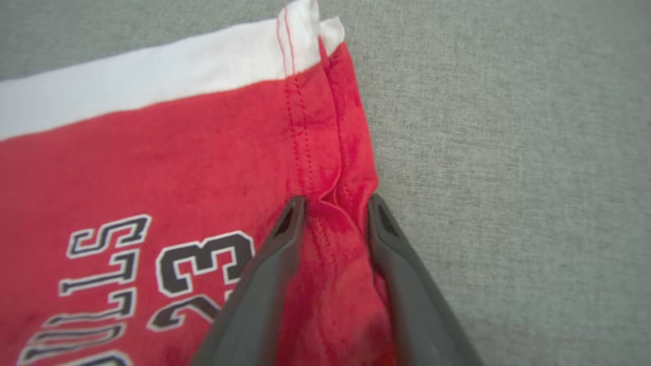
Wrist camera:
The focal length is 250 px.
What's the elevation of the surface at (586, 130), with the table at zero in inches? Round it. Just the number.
0
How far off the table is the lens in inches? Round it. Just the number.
4
